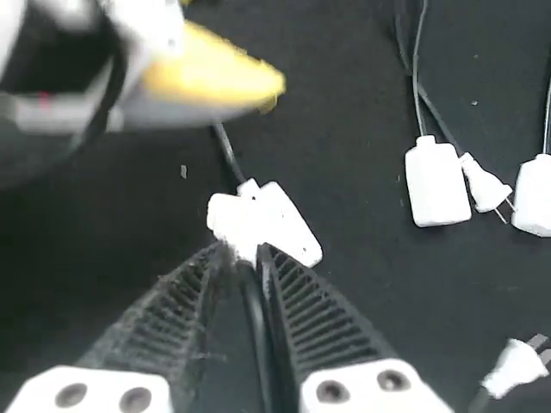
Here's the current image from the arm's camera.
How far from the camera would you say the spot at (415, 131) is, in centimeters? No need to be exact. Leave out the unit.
26
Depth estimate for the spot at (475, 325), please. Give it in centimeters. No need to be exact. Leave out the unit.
26
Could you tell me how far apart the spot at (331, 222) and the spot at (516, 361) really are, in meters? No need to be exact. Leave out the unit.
0.16
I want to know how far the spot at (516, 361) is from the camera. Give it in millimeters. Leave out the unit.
259
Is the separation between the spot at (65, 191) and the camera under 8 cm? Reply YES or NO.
NO
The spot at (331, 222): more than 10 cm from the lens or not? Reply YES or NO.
YES
